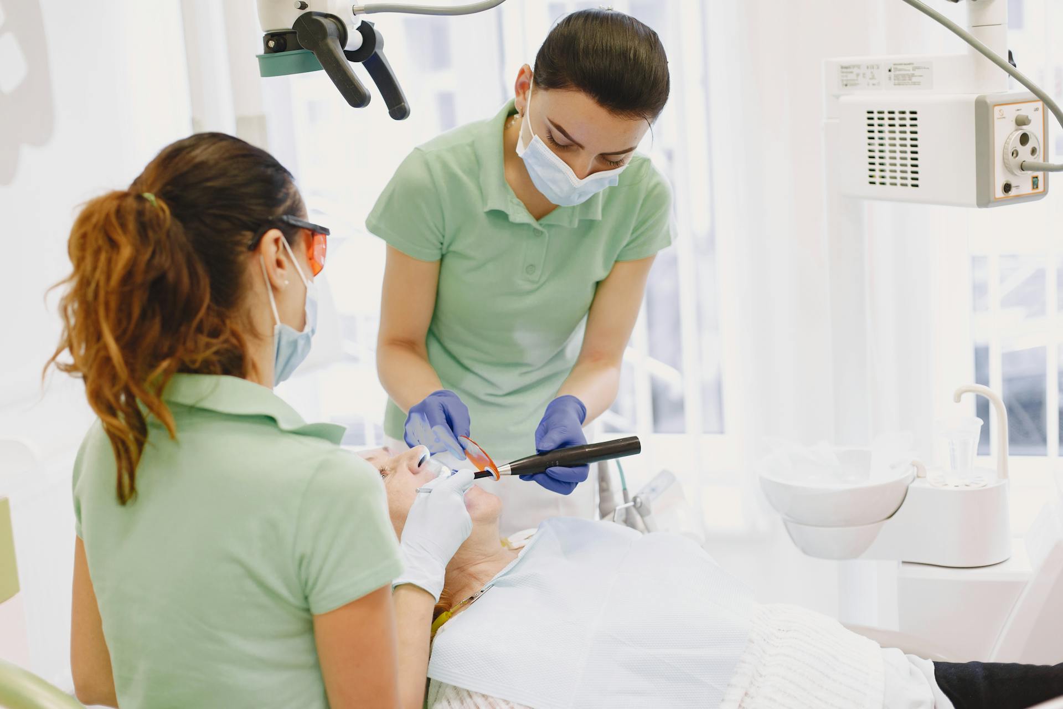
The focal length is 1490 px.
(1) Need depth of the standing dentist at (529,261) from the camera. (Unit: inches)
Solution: 73.3 inches
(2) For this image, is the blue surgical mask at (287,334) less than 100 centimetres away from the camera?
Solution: No
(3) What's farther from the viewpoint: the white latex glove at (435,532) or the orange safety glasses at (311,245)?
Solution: The white latex glove
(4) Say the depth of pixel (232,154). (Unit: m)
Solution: 1.293 metres
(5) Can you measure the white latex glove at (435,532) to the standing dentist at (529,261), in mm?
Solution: 404 millimetres
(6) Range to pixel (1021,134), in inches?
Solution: 68.9 inches
